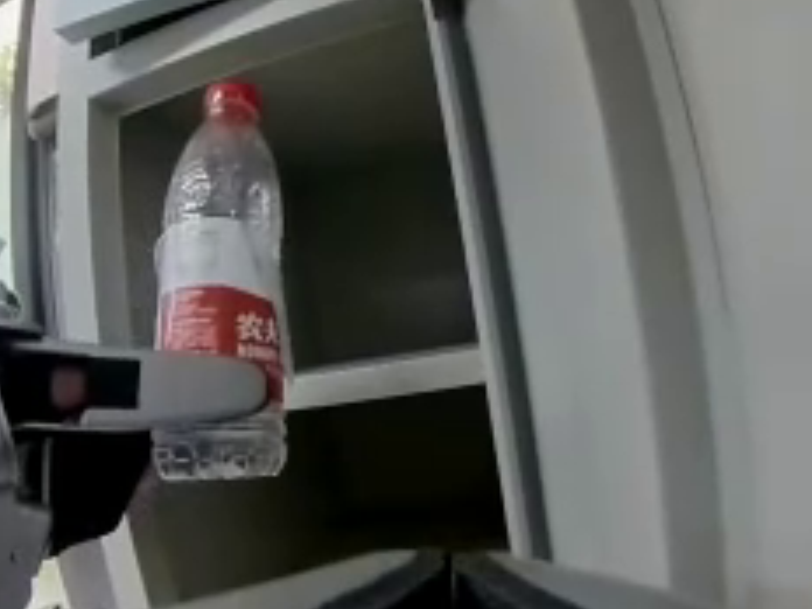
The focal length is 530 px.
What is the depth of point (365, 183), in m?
0.683
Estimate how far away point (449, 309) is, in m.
0.663
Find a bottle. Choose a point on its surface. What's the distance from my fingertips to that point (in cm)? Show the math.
Where the fingertips would meet: at (403, 547), depth ≈ 10.7 cm
Bottle: at (225, 197), depth ≈ 25.9 cm
Ahead = object depth − fingertip depth = 25.9 − 10.7 = 15.2 cm
Right of the fingertips ≈ -10.1 cm
Down from the fingertips ≈ -10.5 cm
Total distance = √(ahead² + right² + down²) = √(15.2² + (-10.1)² + (-10.5)²) = 21.1 cm
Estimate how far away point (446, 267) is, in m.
0.663
